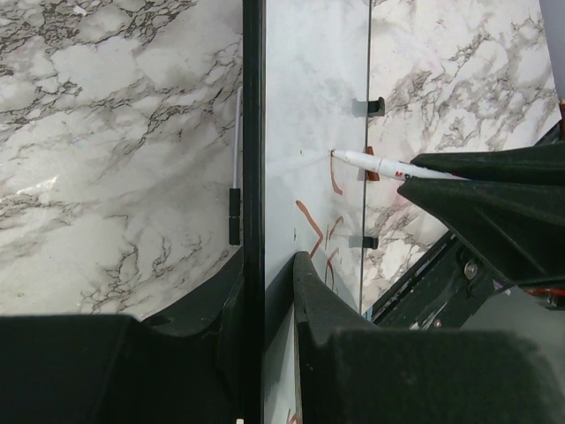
The camera is separated from the surface at x=200, y=407 by 71 millimeters.
The camera's distance to the surface at x=184, y=367 comes out to 56 millimeters.
Measured from the camera, the surface at x=463, y=121 is 489 millimeters away.
The surface at x=462, y=354 and the surface at x=200, y=407 sit about 57 millimeters from each other.
Checking the surface at x=462, y=354 against the surface at x=231, y=367, the one with less depth is the surface at x=462, y=354.
Between the surface at x=463, y=121 and the surface at x=231, y=367, the distance is 508 millimeters.
Straight-line distance, the surface at x=258, y=127 to the surface at x=184, y=367: 70 millimeters.
In this image, the depth of the surface at x=139, y=64 is roughly 279 millimeters.
